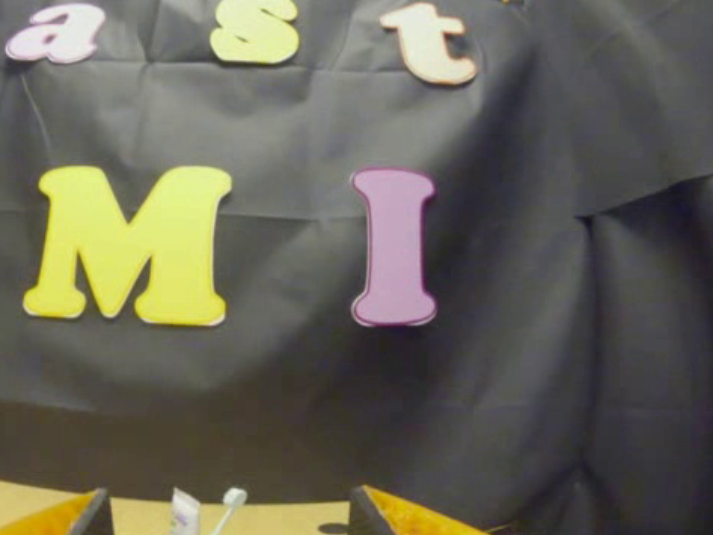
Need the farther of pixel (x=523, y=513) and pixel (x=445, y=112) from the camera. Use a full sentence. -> Of the pair pixel (x=523, y=513) and pixel (x=445, y=112), the one farther out is pixel (x=445, y=112).
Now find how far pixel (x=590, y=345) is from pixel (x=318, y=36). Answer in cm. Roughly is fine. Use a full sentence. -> Pixel (x=590, y=345) lies at a distance from pixel (x=318, y=36) of about 93 cm.
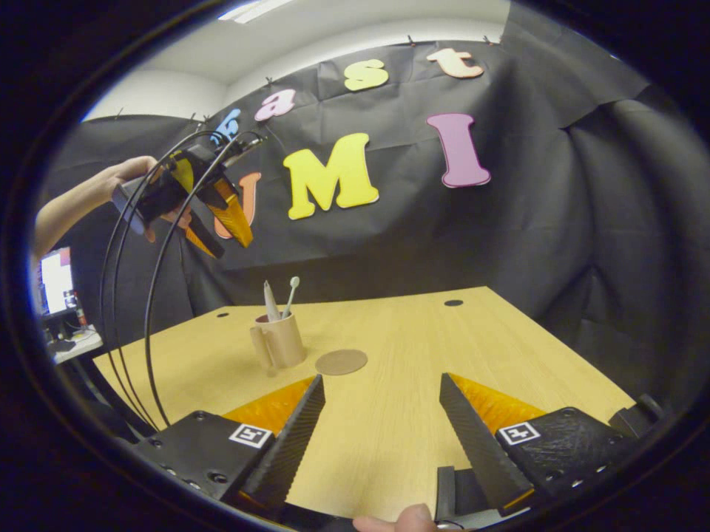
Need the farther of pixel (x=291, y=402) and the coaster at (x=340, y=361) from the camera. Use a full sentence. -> Of the pair pixel (x=291, y=402) and the coaster at (x=340, y=361), the one farther out is the coaster at (x=340, y=361).
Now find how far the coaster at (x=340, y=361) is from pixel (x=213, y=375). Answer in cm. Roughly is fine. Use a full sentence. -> The coaster at (x=340, y=361) lies at a distance from pixel (x=213, y=375) of about 25 cm.
